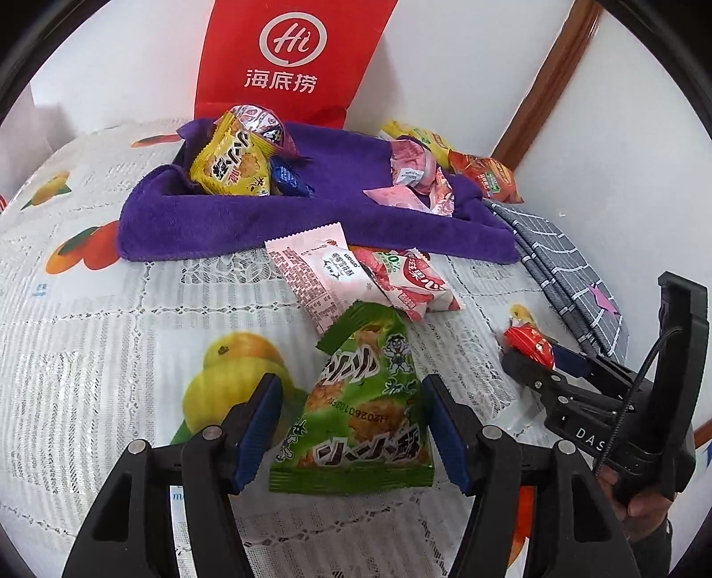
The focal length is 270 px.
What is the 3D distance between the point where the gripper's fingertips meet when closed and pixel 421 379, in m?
0.046

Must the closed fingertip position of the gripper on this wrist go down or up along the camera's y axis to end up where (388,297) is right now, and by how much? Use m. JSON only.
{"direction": "up", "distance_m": 0.042}

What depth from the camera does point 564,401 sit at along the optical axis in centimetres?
10.8

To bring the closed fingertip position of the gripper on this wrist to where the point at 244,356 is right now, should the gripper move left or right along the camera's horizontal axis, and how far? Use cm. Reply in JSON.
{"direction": "left", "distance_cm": 5.3}

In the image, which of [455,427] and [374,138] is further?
[374,138]

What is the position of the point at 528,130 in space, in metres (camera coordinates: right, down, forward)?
(0.456, -0.461, 0.480)

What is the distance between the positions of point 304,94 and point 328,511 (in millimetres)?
426

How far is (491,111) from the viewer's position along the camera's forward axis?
1.541 ft

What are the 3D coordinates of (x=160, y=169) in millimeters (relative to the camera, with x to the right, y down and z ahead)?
(-134, -98, 138)

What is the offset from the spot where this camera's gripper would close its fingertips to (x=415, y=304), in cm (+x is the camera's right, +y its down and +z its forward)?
(4.0, -3.8, 3.6)

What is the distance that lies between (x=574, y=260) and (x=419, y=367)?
0.460 metres

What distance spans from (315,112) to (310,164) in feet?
0.399

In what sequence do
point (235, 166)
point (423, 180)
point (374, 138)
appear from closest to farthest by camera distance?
point (235, 166) < point (423, 180) < point (374, 138)

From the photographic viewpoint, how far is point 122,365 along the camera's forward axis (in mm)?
98

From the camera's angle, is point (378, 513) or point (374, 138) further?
point (374, 138)

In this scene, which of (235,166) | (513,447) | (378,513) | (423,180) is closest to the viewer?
(513,447)

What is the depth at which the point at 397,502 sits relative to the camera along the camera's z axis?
0.102m

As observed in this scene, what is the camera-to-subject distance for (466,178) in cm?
29.6

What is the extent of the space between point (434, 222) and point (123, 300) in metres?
0.233

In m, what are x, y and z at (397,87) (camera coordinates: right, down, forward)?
(0.089, -0.431, 0.396)

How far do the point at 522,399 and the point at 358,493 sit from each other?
13.6 cm

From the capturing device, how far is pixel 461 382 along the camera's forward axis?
0.157m

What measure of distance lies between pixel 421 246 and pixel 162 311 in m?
0.201

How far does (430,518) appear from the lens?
0.099m

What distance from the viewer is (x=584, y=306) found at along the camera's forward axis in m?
0.245

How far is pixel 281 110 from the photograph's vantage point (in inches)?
11.55
